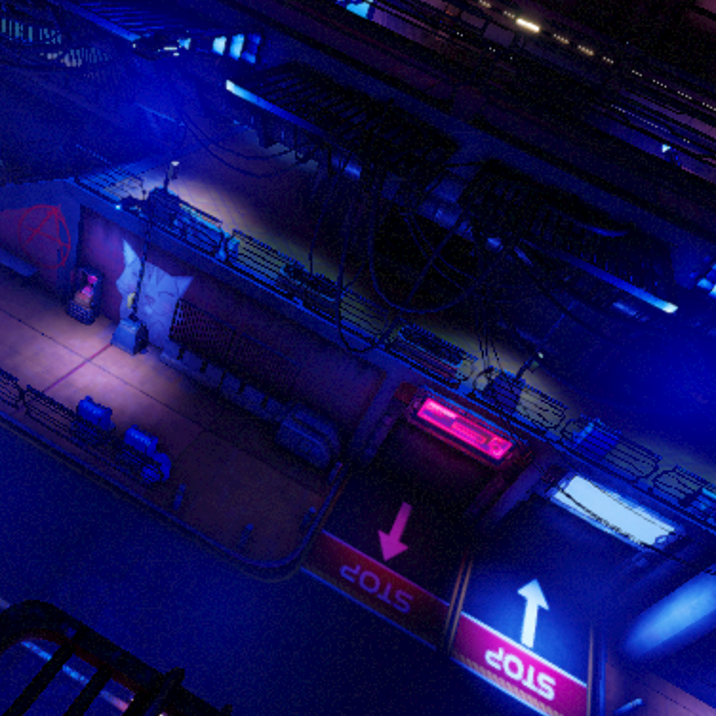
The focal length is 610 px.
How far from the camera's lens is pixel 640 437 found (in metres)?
22.8

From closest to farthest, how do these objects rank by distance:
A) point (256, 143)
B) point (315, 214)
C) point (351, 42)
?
1. point (351, 42)
2. point (315, 214)
3. point (256, 143)

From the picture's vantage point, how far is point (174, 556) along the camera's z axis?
16.4 meters

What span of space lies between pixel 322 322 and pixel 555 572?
12327 millimetres

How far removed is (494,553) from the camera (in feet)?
71.5

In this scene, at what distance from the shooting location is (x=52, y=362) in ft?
66.0

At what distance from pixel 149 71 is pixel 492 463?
14.7m

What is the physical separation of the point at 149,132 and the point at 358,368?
14.8 m

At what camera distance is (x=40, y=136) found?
90.8 ft

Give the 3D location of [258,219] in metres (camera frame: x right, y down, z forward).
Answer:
(-4.06, -5.27, 24.52)

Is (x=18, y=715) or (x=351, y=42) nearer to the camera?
(x=18, y=715)

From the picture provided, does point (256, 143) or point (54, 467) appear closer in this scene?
point (54, 467)

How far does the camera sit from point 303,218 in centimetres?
2622

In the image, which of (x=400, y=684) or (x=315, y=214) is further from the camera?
(x=315, y=214)

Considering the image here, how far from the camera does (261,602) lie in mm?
16425

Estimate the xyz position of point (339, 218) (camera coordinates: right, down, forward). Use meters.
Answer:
(-0.91, -5.48, 25.79)

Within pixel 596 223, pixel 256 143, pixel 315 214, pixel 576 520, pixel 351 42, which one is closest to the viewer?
pixel 596 223

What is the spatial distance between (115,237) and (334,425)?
1019 centimetres

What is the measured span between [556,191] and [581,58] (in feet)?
5.44

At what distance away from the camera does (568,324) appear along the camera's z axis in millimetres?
24438

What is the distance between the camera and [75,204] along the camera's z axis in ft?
68.4

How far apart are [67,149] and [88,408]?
15523 millimetres

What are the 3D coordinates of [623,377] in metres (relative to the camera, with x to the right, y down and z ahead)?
(9.80, 0.97, 24.63)
